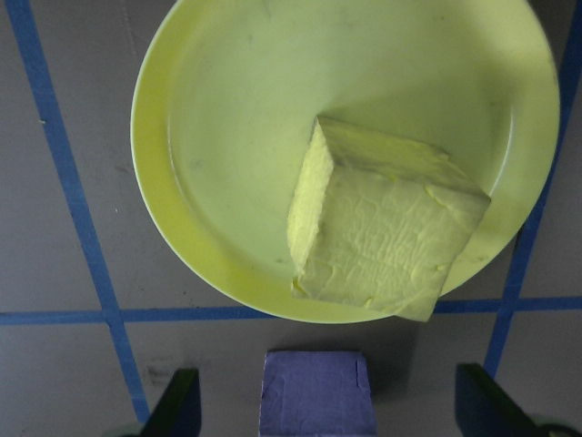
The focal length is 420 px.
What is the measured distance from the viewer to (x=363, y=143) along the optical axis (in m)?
0.172

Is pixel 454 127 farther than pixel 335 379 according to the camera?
No

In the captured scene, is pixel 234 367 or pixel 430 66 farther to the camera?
pixel 234 367

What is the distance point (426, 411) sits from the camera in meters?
0.302

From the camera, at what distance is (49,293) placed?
24.7 cm

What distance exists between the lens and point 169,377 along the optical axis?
11.15 inches

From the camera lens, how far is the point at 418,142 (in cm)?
20.1

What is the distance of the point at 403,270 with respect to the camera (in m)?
0.165

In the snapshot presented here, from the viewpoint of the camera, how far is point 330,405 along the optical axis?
23.7cm

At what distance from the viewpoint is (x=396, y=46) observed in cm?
18.2

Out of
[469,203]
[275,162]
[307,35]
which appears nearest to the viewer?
[469,203]

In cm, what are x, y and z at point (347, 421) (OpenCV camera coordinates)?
(2.9, 11.1, 22.8)

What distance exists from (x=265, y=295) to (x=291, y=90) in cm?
10.9

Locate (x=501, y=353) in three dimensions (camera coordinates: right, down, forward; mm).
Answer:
(136, 89, 275)

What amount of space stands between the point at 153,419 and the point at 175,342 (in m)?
0.162

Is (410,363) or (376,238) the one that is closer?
(376,238)

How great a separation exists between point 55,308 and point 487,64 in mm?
268

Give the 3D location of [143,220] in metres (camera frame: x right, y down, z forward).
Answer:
(-0.081, 0.002, 0.225)

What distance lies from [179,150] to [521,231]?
18.6 cm

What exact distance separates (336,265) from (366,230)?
19 millimetres

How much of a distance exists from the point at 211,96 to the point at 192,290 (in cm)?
11.6

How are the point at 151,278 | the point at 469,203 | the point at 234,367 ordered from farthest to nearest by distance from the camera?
the point at 234,367 → the point at 151,278 → the point at 469,203

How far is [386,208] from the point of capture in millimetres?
152
